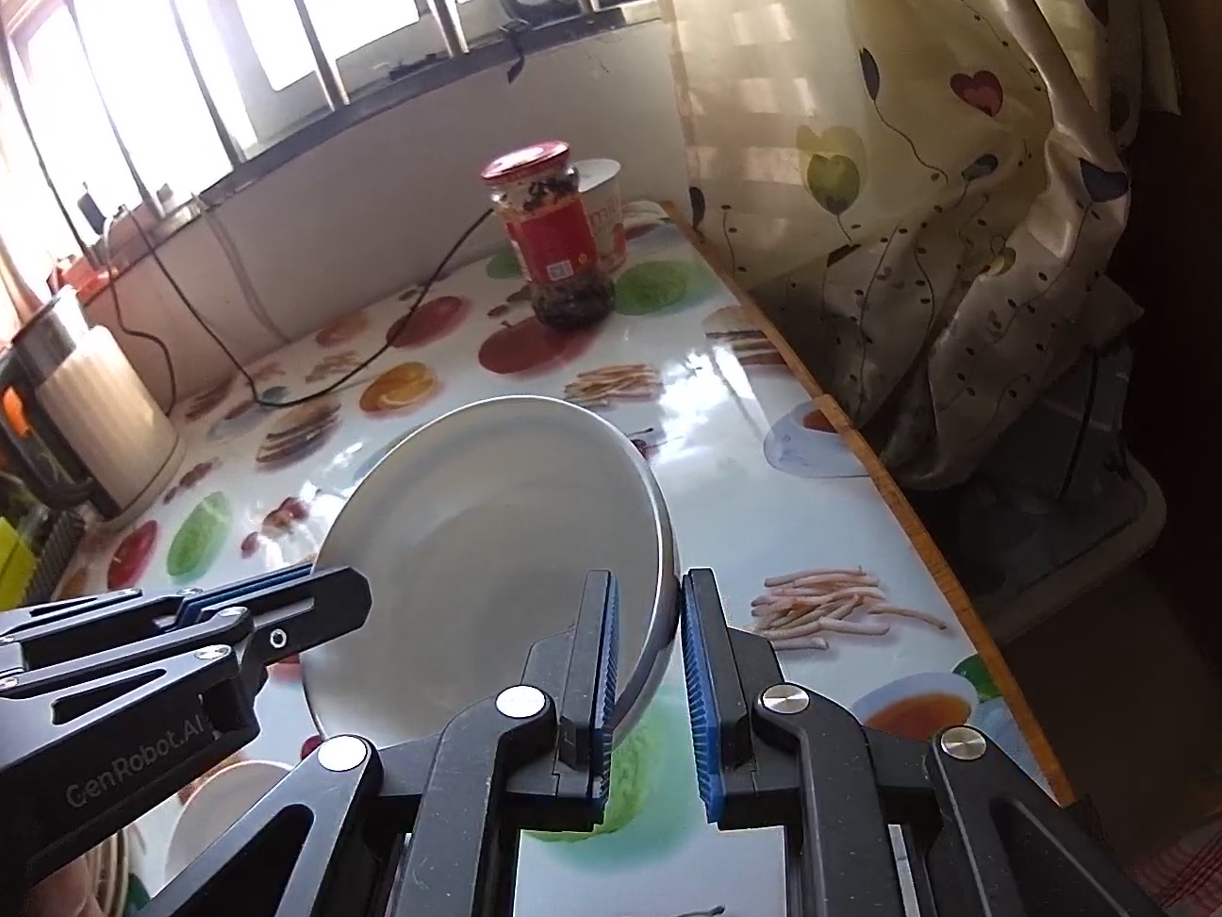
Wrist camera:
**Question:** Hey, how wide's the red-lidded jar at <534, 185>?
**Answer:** Roughly 2.2 in.

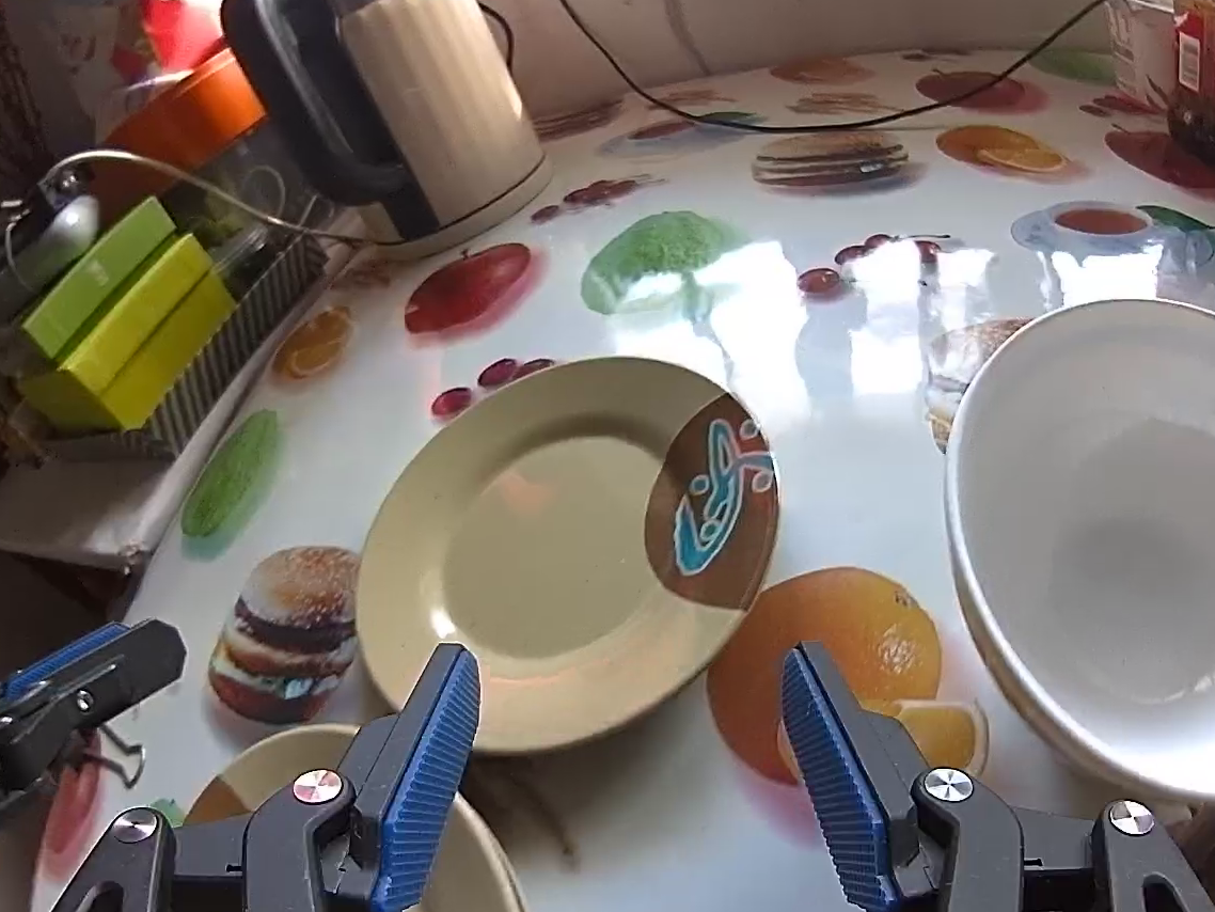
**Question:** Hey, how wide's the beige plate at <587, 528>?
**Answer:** Roughly 5.7 in.

